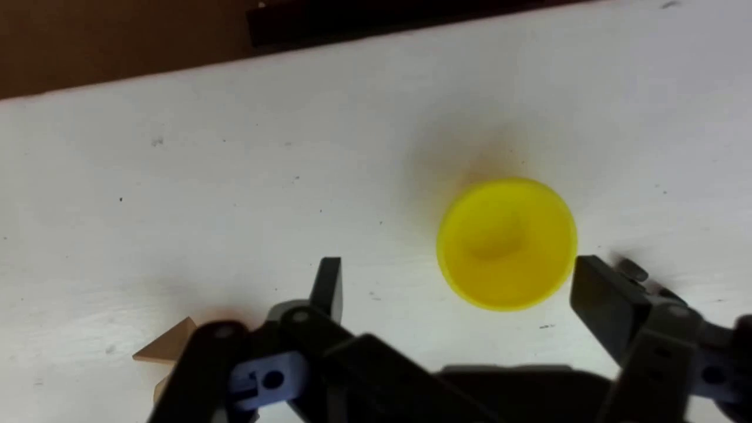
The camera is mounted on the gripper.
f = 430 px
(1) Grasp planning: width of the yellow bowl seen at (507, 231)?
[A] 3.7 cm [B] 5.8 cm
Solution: B
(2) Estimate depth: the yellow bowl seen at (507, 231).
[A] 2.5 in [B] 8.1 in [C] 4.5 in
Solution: B
